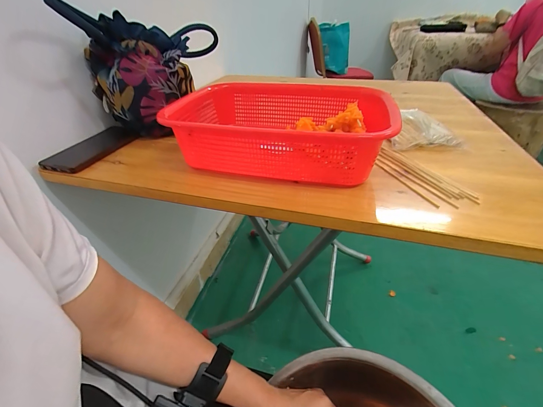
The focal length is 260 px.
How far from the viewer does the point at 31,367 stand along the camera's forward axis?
6.20 inches

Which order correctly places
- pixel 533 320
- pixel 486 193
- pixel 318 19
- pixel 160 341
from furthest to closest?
1. pixel 318 19
2. pixel 533 320
3. pixel 486 193
4. pixel 160 341

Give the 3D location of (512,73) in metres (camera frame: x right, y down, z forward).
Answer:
(1.517, -0.820, 1.636)

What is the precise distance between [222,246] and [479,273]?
3.624 ft

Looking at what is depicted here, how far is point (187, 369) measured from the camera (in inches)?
11.76

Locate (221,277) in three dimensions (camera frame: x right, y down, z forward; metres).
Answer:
(-0.214, 0.320, 1.123)

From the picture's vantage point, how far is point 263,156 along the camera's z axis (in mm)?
346

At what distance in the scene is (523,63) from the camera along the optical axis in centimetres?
153.8

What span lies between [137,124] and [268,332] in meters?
0.811

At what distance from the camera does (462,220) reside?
29.9 cm

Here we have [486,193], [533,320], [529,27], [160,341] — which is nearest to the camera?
[160,341]

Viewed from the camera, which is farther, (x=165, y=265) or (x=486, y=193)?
(x=165, y=265)

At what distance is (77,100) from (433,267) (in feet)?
4.380

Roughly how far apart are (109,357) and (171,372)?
2.71 inches

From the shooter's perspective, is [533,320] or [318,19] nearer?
[533,320]

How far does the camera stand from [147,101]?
1.524ft

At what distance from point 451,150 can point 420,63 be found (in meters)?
1.905

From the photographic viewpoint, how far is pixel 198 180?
1.267ft

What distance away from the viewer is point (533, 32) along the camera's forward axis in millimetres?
1563

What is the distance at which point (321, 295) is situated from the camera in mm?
1152

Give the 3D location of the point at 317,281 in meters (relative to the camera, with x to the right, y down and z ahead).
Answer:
(0.205, 0.349, 1.161)

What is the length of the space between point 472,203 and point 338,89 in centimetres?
28.3

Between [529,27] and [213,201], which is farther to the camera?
[529,27]
